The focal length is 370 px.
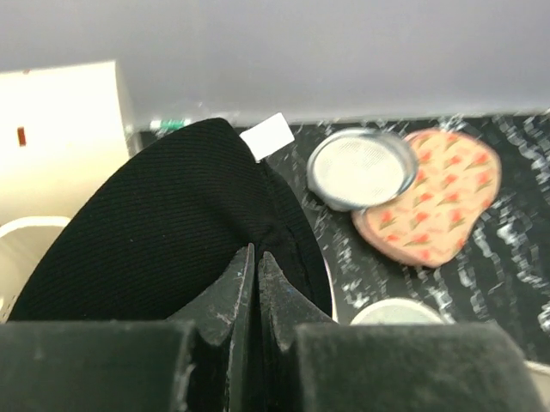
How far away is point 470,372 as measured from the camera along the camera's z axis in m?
0.031

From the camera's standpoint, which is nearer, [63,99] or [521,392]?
[521,392]

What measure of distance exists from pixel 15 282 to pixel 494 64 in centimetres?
88.1

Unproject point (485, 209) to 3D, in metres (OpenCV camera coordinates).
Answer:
(0.379, 0.007, 0.678)

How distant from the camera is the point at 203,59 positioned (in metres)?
0.661

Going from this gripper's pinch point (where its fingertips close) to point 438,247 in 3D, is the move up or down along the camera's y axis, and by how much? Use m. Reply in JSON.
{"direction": "down", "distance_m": 0.044}

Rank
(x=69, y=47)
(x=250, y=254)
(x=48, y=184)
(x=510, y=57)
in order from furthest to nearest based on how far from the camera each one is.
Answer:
(x=510, y=57) > (x=69, y=47) > (x=48, y=184) > (x=250, y=254)

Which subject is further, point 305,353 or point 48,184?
point 48,184

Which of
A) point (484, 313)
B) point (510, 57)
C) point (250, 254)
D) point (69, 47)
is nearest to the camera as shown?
point (250, 254)

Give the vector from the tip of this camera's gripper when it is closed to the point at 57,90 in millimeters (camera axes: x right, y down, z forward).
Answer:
(-247, -155, 273)

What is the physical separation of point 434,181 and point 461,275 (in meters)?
0.174

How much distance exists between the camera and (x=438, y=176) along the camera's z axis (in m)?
0.688

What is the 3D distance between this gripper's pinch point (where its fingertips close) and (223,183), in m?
0.035

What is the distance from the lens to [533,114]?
82.6 centimetres

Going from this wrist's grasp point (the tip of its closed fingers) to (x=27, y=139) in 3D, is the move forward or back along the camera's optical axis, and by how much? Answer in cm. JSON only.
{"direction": "forward", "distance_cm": 24.6}

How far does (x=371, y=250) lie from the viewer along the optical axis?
0.618m

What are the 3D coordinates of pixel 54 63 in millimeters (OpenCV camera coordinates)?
(-383, -249, 627)

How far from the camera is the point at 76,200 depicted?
1.384 feet

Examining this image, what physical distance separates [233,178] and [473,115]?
80.7 centimetres

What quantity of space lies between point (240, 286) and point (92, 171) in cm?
37.9

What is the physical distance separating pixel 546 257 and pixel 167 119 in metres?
0.735

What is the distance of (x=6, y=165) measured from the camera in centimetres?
38.9

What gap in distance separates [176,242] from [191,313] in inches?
2.71

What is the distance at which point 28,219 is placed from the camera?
1.282ft

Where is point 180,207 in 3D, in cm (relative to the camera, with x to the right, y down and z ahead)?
(-3.9, 0.1, 15.0)

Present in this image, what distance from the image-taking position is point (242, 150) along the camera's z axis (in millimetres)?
171
